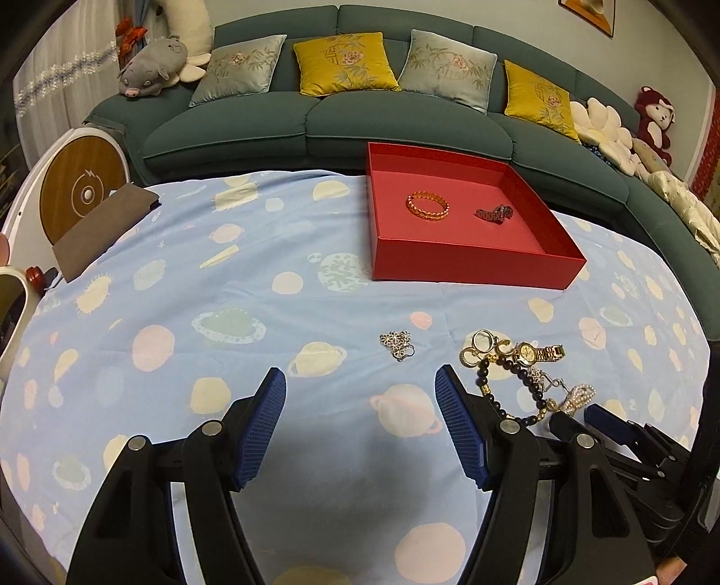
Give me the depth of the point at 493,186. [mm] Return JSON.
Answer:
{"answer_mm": 404}
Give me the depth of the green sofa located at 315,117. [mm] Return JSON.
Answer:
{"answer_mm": 737}
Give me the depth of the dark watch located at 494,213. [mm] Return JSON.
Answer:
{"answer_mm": 330}
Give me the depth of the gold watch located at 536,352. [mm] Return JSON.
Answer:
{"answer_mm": 211}
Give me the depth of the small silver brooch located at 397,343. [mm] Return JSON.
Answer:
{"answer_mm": 216}
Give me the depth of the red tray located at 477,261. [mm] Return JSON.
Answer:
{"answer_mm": 235}
